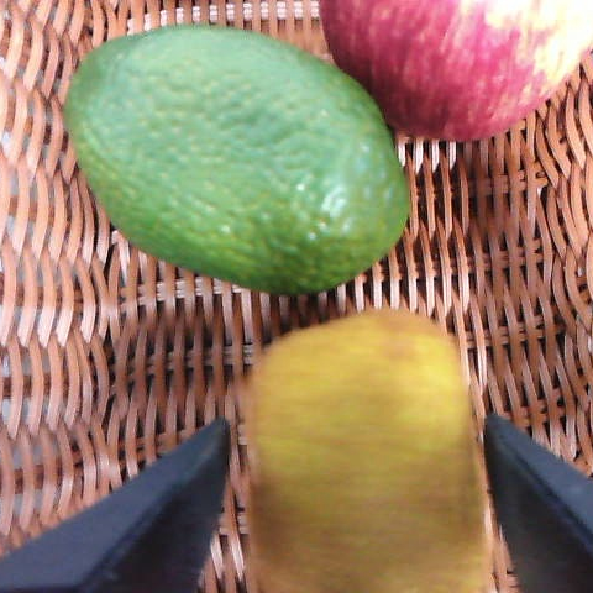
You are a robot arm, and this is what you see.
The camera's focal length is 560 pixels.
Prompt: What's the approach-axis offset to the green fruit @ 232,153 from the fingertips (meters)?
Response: 0.014

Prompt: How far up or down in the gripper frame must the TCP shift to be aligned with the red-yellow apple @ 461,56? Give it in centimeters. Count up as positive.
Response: 7.7

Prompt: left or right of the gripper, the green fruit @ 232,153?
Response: left

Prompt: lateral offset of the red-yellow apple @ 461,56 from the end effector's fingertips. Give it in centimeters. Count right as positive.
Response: 2.1

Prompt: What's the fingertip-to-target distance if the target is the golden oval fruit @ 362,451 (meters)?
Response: 0.014

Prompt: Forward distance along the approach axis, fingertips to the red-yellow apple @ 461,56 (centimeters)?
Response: 2.5

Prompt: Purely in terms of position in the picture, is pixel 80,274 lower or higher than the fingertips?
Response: higher

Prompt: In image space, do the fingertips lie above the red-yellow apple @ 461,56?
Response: no

